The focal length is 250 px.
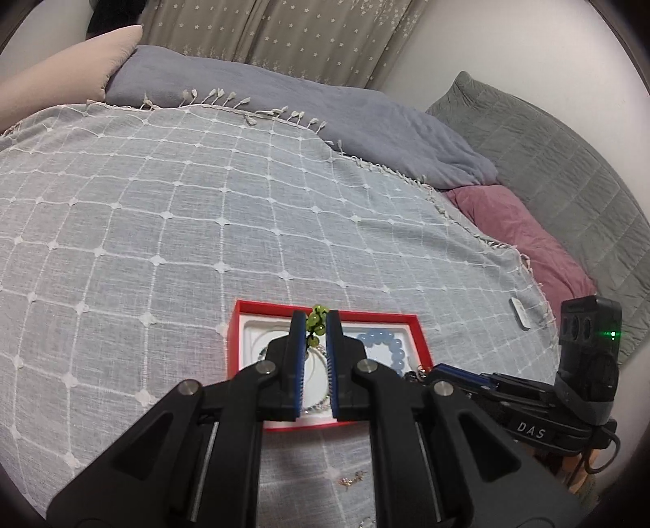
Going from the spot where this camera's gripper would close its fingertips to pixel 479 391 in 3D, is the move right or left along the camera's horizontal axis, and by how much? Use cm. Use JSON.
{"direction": "right", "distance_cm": 11.3}

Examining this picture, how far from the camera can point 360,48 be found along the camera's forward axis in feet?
5.157

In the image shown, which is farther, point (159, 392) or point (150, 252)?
point (150, 252)

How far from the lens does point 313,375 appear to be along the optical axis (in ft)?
0.574

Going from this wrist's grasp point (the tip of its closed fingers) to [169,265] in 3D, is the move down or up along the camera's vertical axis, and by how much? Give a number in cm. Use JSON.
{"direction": "up", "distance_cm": 2.5}

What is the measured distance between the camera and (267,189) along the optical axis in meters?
0.382

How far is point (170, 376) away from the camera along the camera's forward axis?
6.27 inches

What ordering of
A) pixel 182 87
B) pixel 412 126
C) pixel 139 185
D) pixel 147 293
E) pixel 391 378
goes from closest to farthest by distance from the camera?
pixel 391 378, pixel 147 293, pixel 139 185, pixel 182 87, pixel 412 126

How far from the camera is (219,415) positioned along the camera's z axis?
64 mm

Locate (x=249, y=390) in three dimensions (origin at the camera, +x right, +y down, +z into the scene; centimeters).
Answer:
(-2.0, 4.2, 6.8)

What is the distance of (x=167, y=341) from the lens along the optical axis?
0.577ft

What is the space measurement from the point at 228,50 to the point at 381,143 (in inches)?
65.53

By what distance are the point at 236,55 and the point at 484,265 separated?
83.01 inches

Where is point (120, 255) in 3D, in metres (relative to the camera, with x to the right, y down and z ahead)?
(-0.201, -0.001, 0.203)

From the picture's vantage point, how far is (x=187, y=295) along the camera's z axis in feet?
0.699

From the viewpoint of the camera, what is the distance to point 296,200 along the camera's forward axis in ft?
1.274

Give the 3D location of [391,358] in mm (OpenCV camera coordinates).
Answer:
(70, 95, 210)

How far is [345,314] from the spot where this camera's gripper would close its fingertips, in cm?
8.2

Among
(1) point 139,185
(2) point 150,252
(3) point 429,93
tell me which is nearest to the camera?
(2) point 150,252

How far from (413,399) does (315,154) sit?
1.817 ft

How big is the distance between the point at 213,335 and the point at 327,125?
1.926 feet

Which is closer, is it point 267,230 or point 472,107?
point 267,230

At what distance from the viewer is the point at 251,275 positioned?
0.846 feet

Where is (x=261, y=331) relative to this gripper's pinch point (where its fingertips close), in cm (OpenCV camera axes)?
(-4.0, 2.2, 4.8)

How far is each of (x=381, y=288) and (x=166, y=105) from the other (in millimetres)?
609

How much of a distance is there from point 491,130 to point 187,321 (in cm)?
147.7

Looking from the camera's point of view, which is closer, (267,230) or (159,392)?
(159,392)
